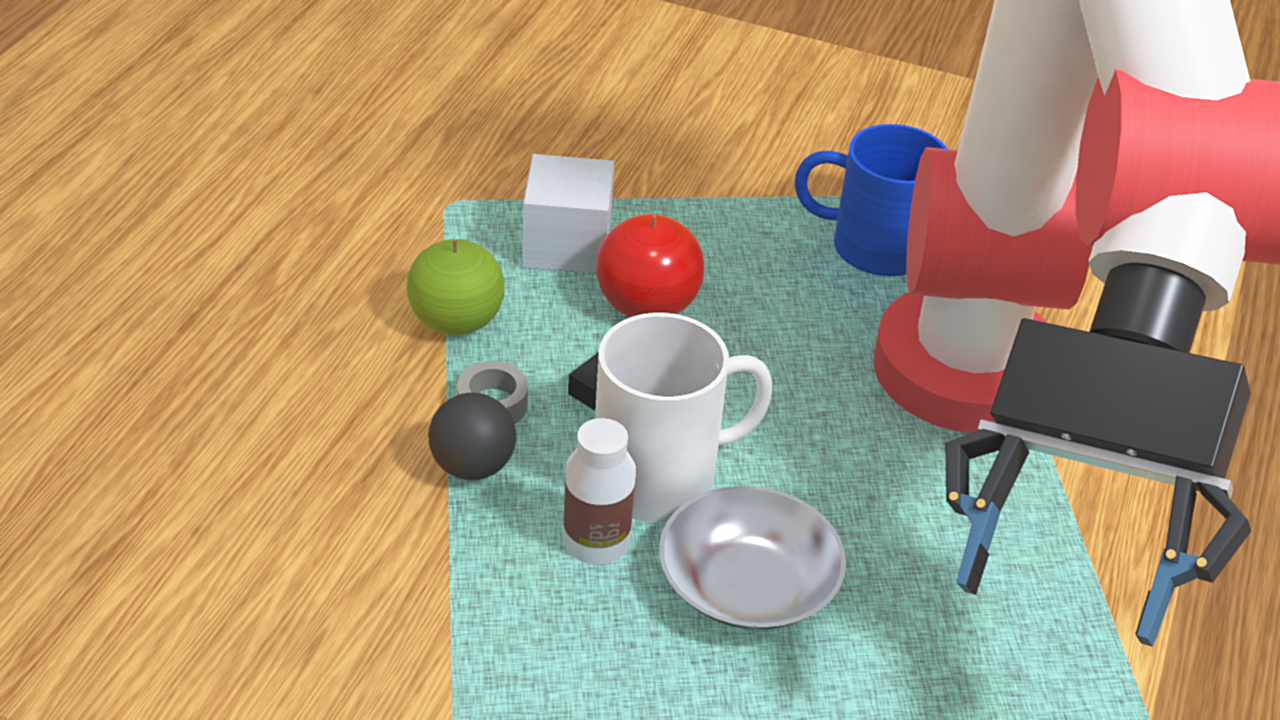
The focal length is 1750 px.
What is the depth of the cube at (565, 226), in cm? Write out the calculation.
Actual span ≈ 8.5 cm
Edge pixels: (562, 270), (571, 157)
Apparent span = √((571 - 562)² + (270 - 157)²) = 113 px
Depth = focal length · actual span / apparent span = 1750 · 8.5 / 113 = 131.6 cm
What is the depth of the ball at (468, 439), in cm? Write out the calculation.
Actual span ≈ 5.6 cm
Edge pixels: (441, 467), (503, 405)
Apparent span = √((503 - 441)² + (467 - 405)²) = 88 px
Depth = focal length · actual span / apparent span = 1750 · 5.6 / 88 = 111.4 cm
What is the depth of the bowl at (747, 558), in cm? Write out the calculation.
Actual span ≈ 11.4 cm
Edge pixels: (660, 558), (845, 558)
Apparent span = 845 - 660 = 185 px
Depth = focal length · actual span / apparent span = 1750 · 11.4 / 185 = 107.8 cm
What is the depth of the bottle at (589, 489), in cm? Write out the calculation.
Actual span ≈ 4.1 cm
Edge pixels: (565, 488), (633, 493)
Apparent span = √((633 - 565)² + (493 - 488)²) = 68 px
Depth = focal length · actual span / apparent span = 1750 · 4.1 / 68 = 105.5 cm
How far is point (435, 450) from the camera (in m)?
1.110
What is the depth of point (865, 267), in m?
1.318
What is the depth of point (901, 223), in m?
1.285
